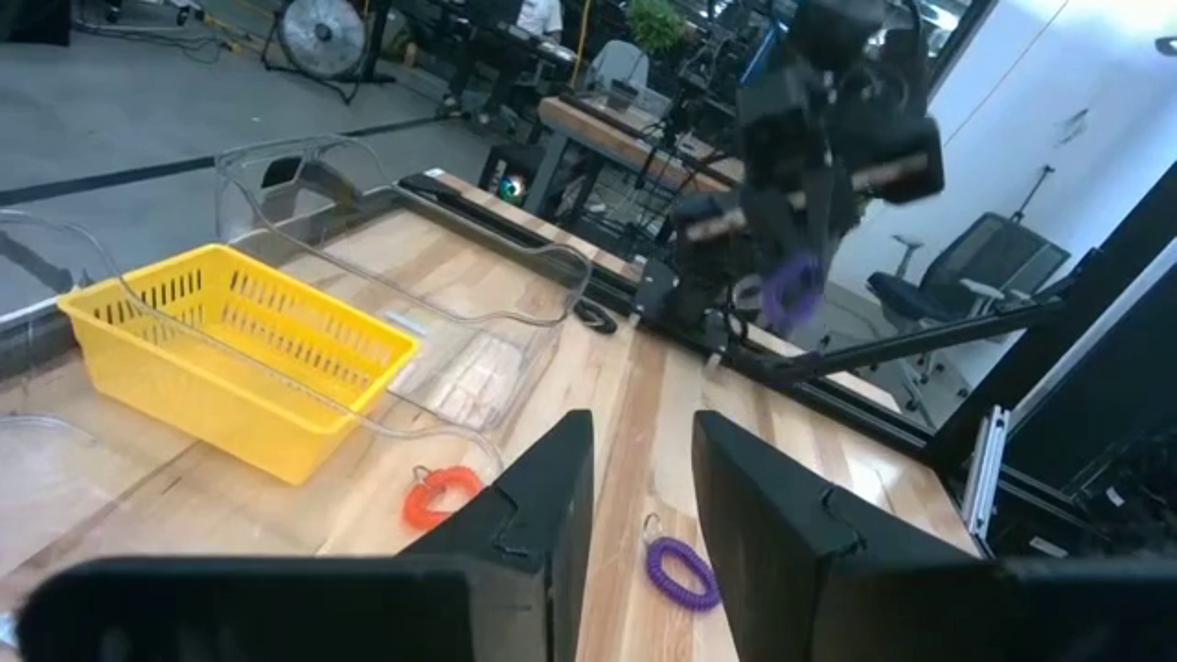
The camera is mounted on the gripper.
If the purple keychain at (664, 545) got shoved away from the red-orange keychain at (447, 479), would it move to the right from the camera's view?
yes

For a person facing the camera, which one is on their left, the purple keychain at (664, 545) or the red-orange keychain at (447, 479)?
the purple keychain

